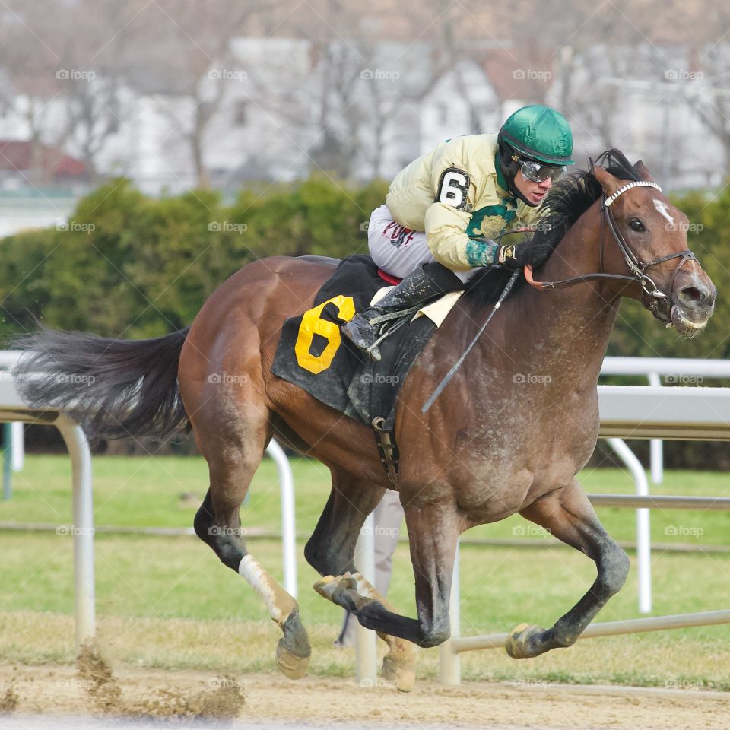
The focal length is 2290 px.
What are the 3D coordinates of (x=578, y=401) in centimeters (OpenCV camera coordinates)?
(67, 12, 723)

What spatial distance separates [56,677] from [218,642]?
1.70m

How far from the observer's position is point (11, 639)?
1093 centimetres

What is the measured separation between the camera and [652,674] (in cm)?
971

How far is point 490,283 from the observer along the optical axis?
301 inches

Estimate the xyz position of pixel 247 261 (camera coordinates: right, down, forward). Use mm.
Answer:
(-1167, -1023, 22734)

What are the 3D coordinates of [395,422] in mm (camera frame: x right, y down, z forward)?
(100, 191, 7602)

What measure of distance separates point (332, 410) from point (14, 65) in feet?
164

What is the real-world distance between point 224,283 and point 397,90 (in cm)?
4761

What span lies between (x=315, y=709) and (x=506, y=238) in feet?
33.9

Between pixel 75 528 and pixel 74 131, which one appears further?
pixel 74 131

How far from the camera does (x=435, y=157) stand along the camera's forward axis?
7.63 m

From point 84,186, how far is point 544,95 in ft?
40.0

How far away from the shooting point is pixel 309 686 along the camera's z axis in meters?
9.22

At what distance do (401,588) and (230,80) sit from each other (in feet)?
156

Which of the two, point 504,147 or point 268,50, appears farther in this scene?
point 268,50

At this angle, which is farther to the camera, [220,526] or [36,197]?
[36,197]

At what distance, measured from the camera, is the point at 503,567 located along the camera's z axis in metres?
16.0

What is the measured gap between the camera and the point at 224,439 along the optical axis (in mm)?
8461

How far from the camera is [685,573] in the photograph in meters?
15.5

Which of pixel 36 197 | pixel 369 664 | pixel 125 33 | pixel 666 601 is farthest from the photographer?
pixel 125 33

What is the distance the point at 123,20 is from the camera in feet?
201

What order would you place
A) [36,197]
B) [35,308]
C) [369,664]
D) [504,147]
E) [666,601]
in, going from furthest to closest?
1. [36,197]
2. [35,308]
3. [666,601]
4. [369,664]
5. [504,147]
